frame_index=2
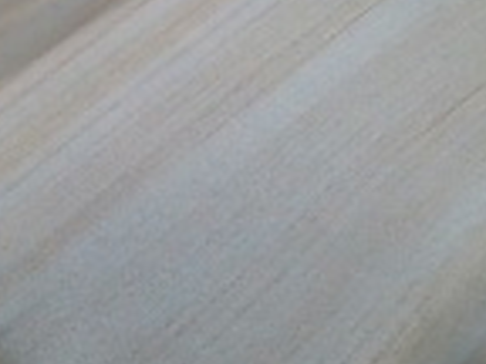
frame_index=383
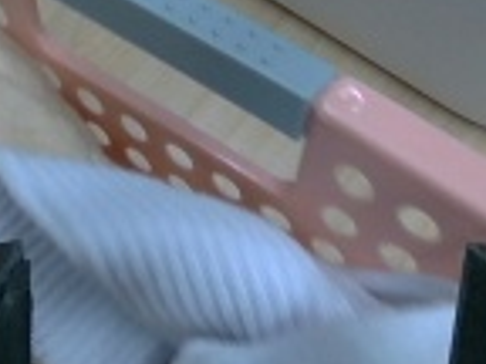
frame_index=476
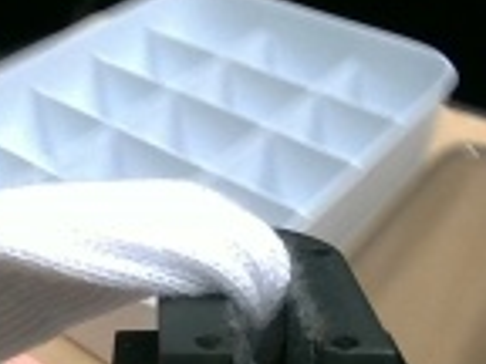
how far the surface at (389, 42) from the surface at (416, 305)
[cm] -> 19.7 cm
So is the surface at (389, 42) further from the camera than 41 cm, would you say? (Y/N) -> Y
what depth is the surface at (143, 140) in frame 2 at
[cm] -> 12.4 cm
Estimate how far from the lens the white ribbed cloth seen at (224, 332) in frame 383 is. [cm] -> 15.4 cm
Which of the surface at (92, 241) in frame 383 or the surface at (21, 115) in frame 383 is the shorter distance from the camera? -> The surface at (92, 241) in frame 383
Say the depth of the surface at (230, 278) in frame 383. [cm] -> 15.1 cm
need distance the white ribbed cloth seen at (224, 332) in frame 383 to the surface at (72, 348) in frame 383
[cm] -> 4.0 cm
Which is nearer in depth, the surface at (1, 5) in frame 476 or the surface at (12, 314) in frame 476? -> The surface at (12, 314) in frame 476
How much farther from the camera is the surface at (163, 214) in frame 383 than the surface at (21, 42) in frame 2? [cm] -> 2.2 cm
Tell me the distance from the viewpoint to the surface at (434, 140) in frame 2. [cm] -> 12.9 cm
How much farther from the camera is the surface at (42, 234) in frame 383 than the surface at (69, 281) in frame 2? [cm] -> 5.4 cm
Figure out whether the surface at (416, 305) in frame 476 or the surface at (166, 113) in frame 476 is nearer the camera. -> The surface at (416, 305) in frame 476
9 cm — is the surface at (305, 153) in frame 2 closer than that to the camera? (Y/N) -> N
